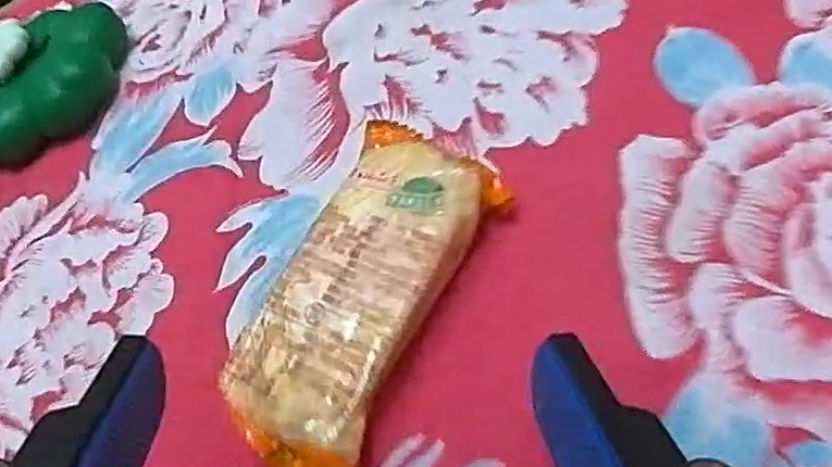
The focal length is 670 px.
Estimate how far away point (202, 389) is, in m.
0.19
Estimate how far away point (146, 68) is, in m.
0.30
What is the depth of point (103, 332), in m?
0.21
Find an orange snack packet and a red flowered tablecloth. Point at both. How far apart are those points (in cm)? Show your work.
Orange snack packet: at (364, 287), depth ≈ 16.6 cm
Red flowered tablecloth: at (799, 224), depth ≈ 15.5 cm
Offset across the image ≈ 12.3 cm
Depth offset = 16.6 − 15.5 = 1.1 cm
Distance = √(offset across the image² + depth offset²) = √(12.3² + 1.1²) = 12.3 cm
